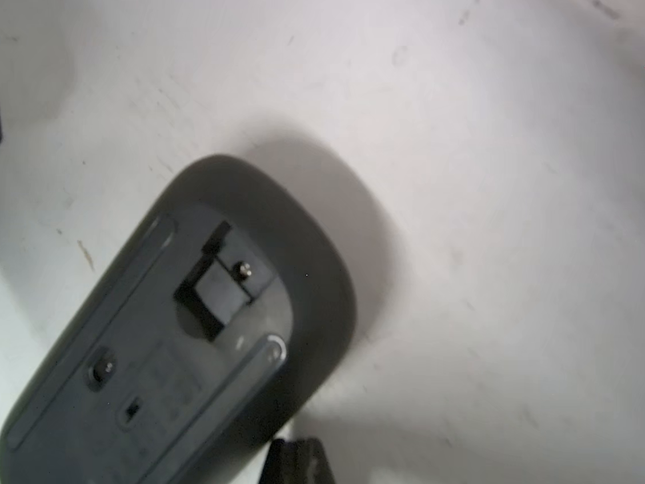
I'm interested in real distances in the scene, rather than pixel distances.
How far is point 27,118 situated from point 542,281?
152 mm

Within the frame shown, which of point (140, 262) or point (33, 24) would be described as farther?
point (33, 24)

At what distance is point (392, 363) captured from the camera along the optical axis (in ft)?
0.303

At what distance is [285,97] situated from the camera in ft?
0.319

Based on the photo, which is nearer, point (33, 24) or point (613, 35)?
point (613, 35)

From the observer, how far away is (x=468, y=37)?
0.089 meters

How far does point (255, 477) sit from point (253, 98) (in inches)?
3.62

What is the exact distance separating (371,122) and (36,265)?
0.361 feet

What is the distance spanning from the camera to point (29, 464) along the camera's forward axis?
0.283 feet

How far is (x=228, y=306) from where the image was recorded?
76 millimetres

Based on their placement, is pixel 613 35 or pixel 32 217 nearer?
pixel 613 35

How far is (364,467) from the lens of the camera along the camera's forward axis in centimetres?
9.3

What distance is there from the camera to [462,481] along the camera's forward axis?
0.089 meters

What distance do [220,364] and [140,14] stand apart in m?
0.097

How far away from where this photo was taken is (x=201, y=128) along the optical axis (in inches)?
4.02

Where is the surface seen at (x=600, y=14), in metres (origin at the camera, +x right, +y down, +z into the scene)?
(0.056, -0.044, 0.084)

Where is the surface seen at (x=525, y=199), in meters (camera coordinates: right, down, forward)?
(0.042, -0.009, 0.086)

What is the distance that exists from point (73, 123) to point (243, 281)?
0.272 ft

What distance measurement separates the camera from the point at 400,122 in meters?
0.091

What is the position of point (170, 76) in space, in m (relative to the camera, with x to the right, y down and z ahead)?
(-0.043, -0.044, 0.105)

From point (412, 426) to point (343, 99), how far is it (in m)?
0.073
